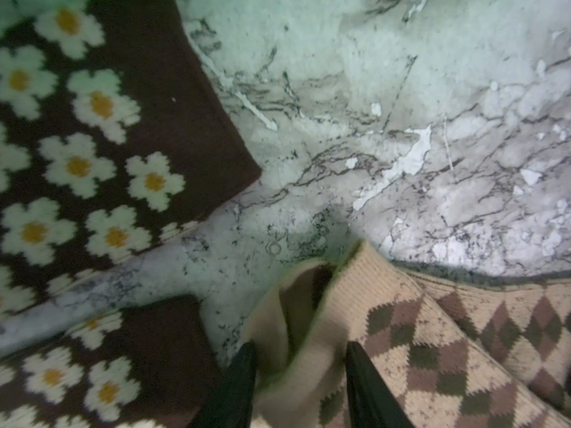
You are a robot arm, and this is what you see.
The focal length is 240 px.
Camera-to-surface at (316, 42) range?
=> Roughly 93 mm from the viewpoint.
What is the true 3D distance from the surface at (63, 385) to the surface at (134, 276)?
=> That's roughly 45 mm.
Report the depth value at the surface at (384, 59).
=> It's 97 mm away.
